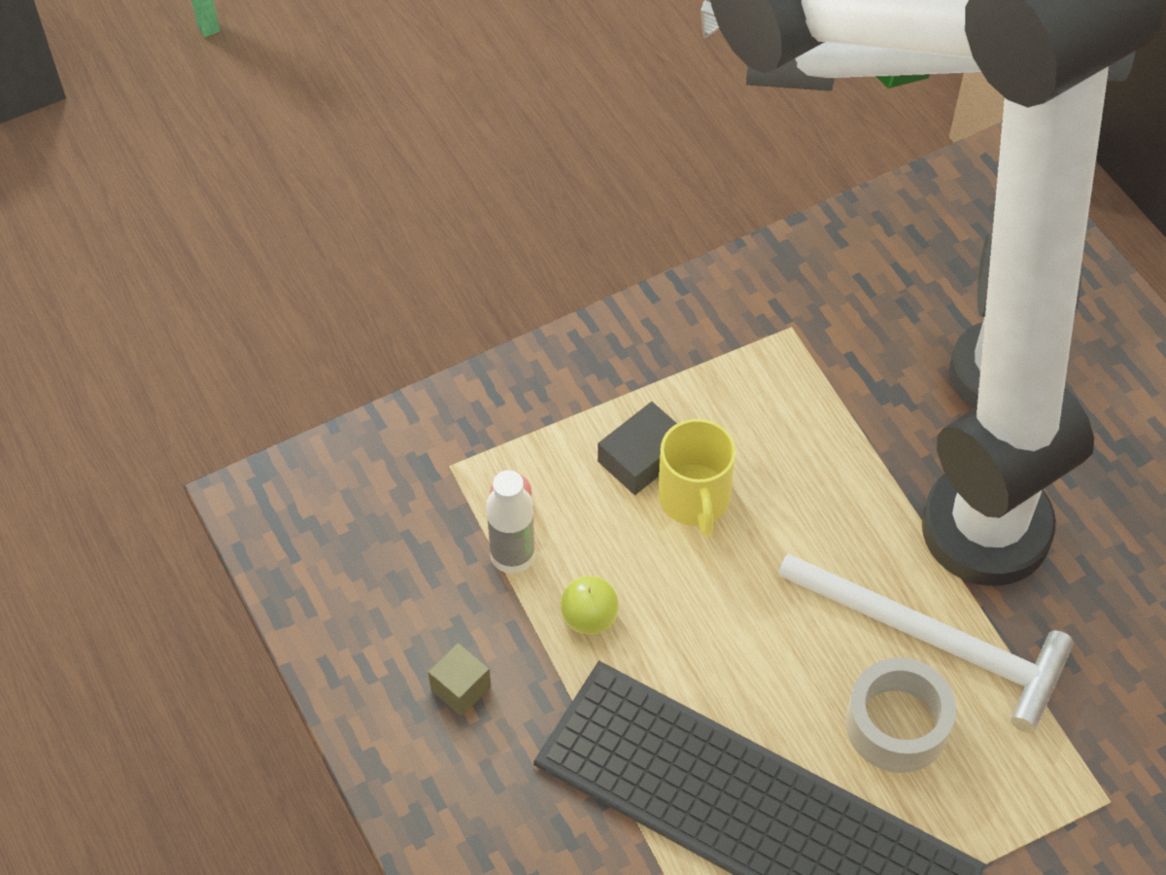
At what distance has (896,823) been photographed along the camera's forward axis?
6.244ft

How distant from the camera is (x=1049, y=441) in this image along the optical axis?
190.3 cm

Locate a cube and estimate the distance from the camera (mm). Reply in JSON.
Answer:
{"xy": [460, 679], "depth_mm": 1960}

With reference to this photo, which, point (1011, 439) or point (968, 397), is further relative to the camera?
point (968, 397)

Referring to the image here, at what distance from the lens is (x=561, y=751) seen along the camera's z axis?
1.943m

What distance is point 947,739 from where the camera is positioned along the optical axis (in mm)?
1960

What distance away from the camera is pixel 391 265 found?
3.215 m

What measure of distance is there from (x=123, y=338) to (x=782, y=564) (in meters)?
1.473

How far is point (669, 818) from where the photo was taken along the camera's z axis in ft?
6.247

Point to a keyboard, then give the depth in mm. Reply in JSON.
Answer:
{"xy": [727, 790], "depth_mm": 1919}

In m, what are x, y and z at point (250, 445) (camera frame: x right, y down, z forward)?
(-0.518, 0.013, 3.024)

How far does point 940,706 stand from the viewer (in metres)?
1.943

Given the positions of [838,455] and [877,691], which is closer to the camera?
[877,691]

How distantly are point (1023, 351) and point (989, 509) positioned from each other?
214mm

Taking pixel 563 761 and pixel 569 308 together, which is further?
pixel 569 308

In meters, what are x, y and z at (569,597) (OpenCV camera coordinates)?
(-0.014, 0.164, 2.000)

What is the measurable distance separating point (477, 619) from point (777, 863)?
40.7 cm

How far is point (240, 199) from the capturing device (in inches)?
129.64

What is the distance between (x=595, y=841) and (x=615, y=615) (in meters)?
0.235
